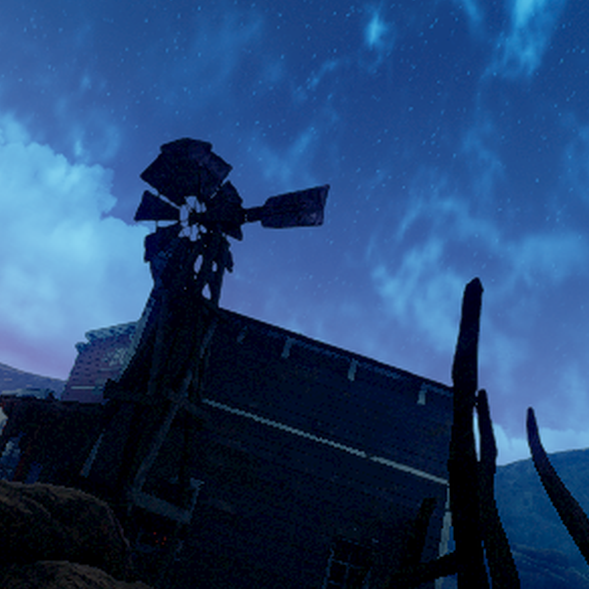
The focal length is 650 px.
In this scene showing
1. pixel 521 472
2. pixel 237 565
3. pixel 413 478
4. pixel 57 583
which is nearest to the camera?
pixel 57 583

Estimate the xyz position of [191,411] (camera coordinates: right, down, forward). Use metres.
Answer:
(-1.52, 1.68, 9.37)

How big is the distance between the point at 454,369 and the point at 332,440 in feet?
48.0

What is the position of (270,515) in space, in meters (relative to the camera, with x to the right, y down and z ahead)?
(-0.58, 4.73, 14.31)

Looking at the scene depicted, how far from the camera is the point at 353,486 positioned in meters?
15.0

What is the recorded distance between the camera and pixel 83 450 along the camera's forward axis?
29.5 ft

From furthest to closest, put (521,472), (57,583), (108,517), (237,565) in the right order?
(521,472) > (237,565) > (108,517) > (57,583)

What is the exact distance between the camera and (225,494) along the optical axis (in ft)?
46.7

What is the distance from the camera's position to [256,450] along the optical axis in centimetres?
1471

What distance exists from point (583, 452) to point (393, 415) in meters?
67.3

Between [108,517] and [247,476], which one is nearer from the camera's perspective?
[108,517]

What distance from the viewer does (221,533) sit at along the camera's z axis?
13.9 metres

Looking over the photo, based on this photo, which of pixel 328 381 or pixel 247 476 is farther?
pixel 328 381

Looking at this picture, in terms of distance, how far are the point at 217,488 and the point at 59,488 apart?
9787 mm

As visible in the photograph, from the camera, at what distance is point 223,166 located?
11790 mm

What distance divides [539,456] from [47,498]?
3935 mm

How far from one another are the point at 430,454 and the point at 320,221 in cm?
797

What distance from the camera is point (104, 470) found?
1378cm

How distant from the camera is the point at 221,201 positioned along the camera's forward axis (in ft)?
38.8

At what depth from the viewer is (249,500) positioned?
14.3 m

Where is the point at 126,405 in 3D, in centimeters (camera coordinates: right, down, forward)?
(-378, 247, 1435)

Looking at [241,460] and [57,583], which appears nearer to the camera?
[57,583]

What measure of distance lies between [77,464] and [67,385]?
115 feet
